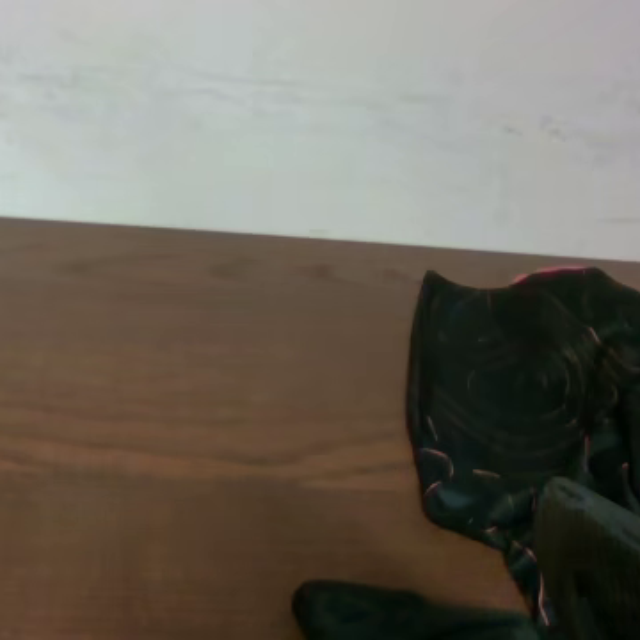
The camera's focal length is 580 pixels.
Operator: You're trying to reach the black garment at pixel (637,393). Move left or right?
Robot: right
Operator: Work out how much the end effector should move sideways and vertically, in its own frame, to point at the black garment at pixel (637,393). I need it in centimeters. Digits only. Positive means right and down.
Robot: [25, 13]
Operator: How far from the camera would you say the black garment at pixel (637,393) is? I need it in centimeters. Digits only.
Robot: 37
